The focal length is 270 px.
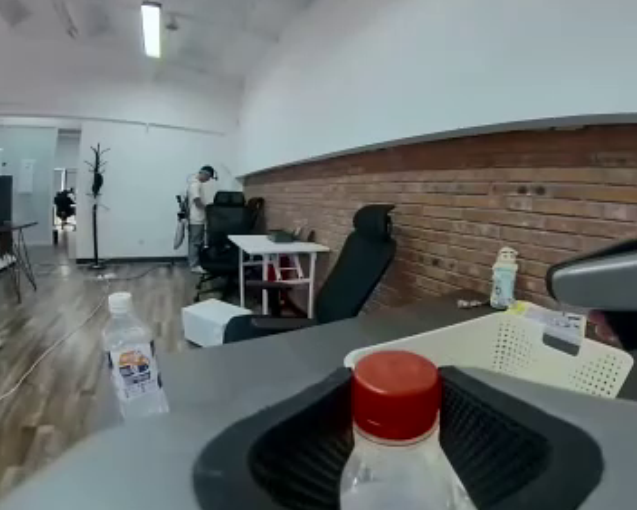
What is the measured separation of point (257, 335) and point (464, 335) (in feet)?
2.43

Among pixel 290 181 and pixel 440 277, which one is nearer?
pixel 440 277

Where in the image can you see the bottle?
[393,509]

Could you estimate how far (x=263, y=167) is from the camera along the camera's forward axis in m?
3.17

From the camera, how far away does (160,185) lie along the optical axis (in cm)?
419.1

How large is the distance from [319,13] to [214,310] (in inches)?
105.86

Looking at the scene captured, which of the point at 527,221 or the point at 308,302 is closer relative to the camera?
the point at 527,221

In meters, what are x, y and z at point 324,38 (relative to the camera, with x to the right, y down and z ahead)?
(-0.037, -1.763, 1.895)

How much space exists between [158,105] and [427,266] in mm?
4746

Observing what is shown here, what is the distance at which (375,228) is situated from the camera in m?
1.27

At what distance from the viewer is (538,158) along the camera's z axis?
753mm

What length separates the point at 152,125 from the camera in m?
3.94

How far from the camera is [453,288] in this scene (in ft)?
3.76

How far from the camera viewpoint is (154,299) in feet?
9.58

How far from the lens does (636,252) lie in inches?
3.59

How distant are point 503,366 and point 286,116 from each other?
8.884 ft

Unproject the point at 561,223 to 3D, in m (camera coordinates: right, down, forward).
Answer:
(0.831, -0.101, 0.702)

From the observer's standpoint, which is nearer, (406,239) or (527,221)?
(527,221)
